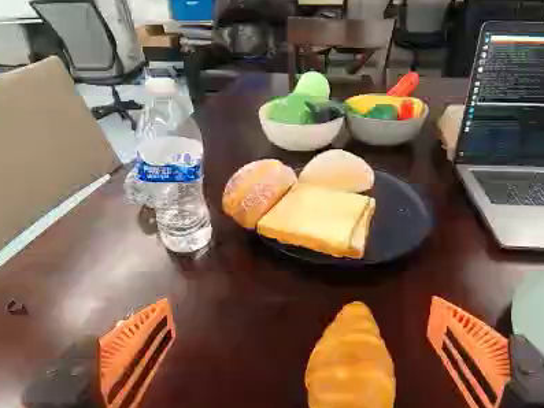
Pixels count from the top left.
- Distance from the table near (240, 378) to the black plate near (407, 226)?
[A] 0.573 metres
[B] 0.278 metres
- B
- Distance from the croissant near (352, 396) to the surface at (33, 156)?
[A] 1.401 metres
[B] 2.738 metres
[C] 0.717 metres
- C
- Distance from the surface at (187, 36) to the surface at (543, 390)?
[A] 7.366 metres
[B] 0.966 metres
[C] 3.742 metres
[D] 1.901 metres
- C
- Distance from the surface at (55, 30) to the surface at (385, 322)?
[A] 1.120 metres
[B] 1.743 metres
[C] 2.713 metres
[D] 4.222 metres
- C
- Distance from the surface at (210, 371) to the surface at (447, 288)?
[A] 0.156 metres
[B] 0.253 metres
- B
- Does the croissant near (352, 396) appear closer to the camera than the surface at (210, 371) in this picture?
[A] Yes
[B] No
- A
